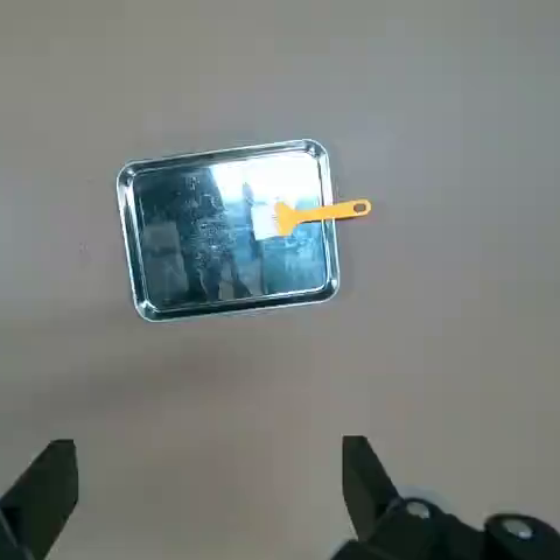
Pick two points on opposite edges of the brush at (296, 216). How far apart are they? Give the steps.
True size ≈ 15.0 cm
Opposite edges: (253, 223), (370, 205)
Size in pixels = sqrt((370 - 253)^2 + (223 - 205)^2) = 118 px
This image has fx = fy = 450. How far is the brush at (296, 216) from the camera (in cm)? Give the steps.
Distance from the camera = focal length * true size / size in pixels = 450 * 15.0 / 118 = 57.2 cm
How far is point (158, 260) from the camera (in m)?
0.59
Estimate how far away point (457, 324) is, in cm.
59.6
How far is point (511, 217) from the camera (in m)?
0.57
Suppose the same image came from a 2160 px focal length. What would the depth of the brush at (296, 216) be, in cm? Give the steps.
Distance from the camera = focal length * true size / size in pixels = 2160 * 15.0 / 118 = 274.6 cm
